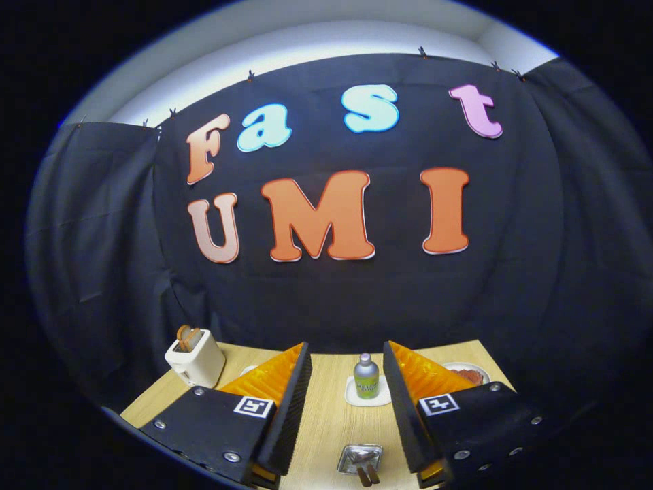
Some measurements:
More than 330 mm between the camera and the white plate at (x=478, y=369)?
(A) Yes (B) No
(A) Yes
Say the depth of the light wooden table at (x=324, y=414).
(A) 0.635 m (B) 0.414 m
(B) 0.414 m
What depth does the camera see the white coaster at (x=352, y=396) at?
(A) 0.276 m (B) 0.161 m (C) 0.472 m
(C) 0.472 m
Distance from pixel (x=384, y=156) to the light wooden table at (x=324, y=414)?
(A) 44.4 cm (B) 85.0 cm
(B) 85.0 cm
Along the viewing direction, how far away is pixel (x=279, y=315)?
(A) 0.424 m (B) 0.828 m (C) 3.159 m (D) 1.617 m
(B) 0.828 m
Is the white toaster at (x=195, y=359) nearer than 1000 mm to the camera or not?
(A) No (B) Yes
(B) Yes
